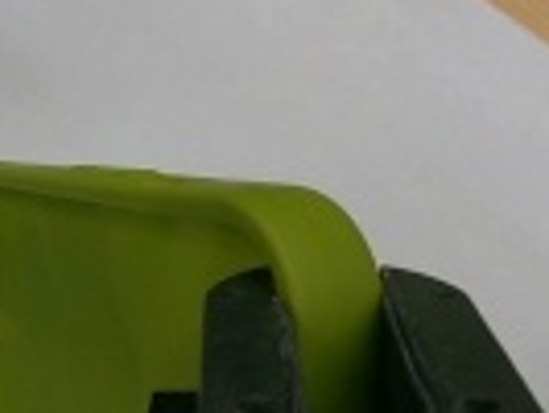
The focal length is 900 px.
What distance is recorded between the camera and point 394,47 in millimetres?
472

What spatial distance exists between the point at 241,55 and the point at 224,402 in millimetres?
400

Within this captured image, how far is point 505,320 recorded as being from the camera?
1.214 feet

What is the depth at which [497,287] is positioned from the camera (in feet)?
1.250

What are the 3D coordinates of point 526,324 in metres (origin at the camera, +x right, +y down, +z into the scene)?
(0.103, 0.049, 0.370)

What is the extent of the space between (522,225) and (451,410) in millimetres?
347

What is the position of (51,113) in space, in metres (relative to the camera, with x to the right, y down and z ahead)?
(-0.105, -0.043, 0.426)

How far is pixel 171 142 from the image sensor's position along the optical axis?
0.421 m

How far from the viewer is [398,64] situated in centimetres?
46.5

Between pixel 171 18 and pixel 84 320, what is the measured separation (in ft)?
1.098

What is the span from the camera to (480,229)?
400 mm

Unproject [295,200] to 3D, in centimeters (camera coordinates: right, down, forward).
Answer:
(0.2, 0.0, 9.4)

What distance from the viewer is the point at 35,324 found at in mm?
183

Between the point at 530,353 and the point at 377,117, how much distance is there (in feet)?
0.456

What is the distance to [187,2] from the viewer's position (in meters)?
0.485

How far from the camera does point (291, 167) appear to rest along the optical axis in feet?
1.365
